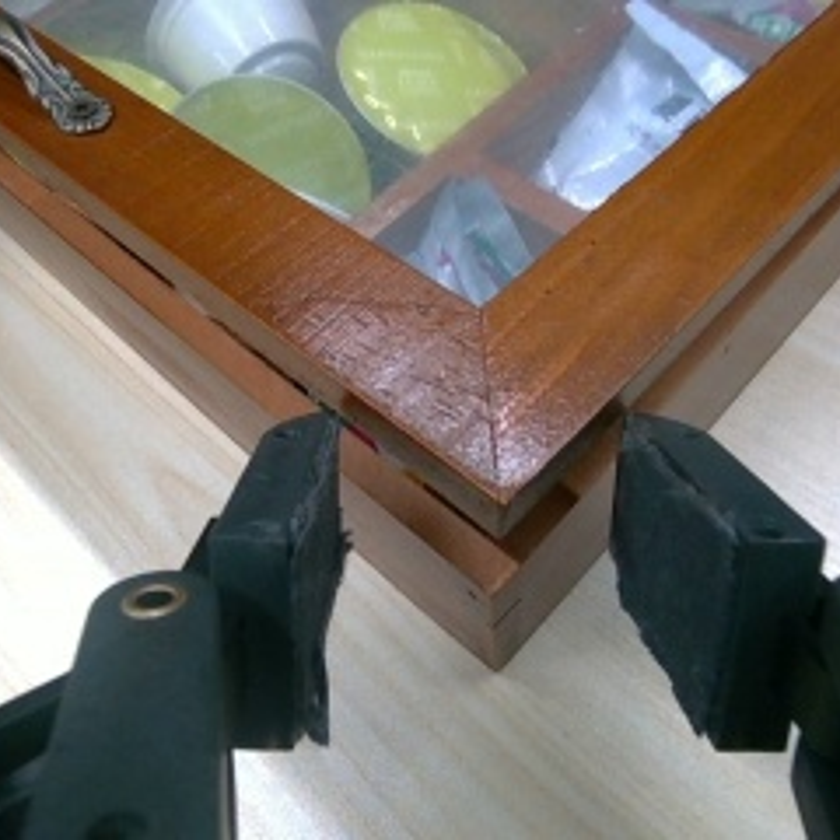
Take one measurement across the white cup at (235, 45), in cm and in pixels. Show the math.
True span ~ 4.6 cm
Opposite edges: (148, 45), (320, 45)
Apparent span = 320 - 148 = 172 px
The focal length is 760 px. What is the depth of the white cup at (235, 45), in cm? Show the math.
Distance from the camera = focal length * true span / apparent span = 760 * 4.6 / 172 = 20.3 cm
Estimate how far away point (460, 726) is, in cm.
14.7
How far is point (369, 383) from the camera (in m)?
0.093
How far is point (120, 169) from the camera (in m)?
0.133
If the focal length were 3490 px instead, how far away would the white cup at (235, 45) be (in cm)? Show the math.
Distance from the camera = focal length * true span / apparent span = 3490 * 4.6 / 172 = 93.3 cm
